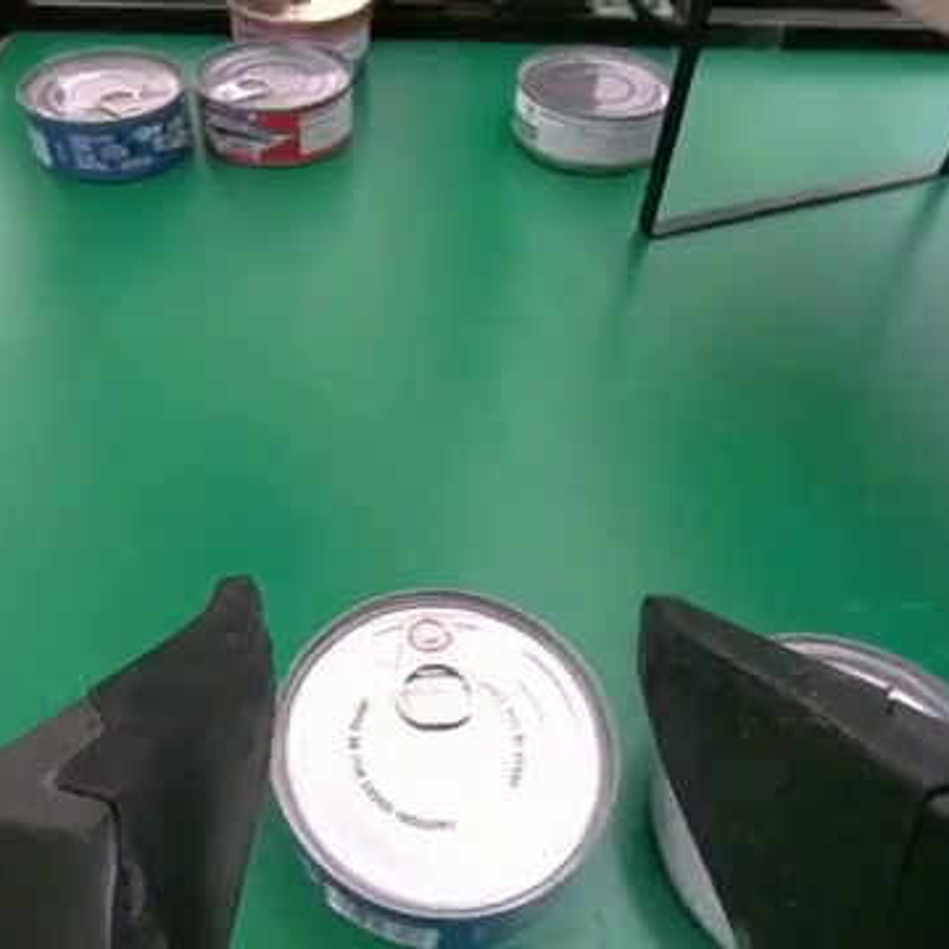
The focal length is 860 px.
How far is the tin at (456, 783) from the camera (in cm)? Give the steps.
Actual size ≈ 8.6 cm
Edge pixels: (313, 640), (559, 886)
Size in the image = √((559 − 313)² + (886 − 640)²) = 348 px
Depth = focal length × actual size ÷ size in the image = 860 × 8.6 ÷ 348 = 21.3 cm
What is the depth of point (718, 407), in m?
0.342
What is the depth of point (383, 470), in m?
0.316
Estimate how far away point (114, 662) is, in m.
0.261
